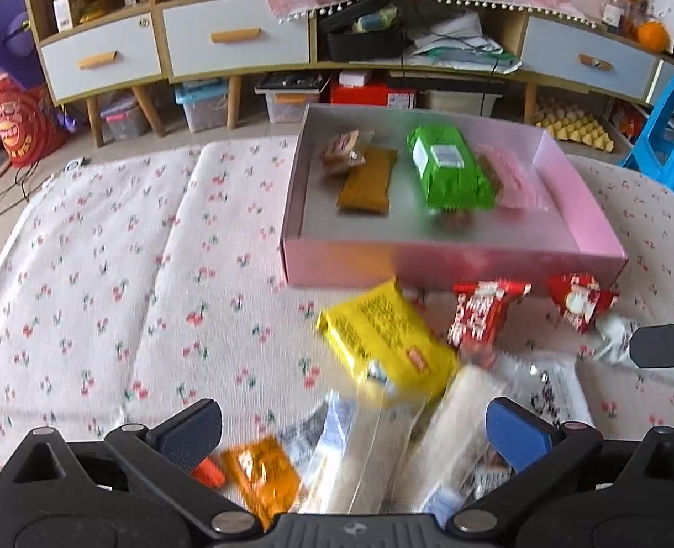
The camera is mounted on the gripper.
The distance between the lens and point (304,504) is 170 mm.
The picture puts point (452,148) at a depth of 324 mm.
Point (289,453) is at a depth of 194 mm.
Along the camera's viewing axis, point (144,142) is 1084 mm out.
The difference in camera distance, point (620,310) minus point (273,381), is 39 mm.
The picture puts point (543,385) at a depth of 216 mm.
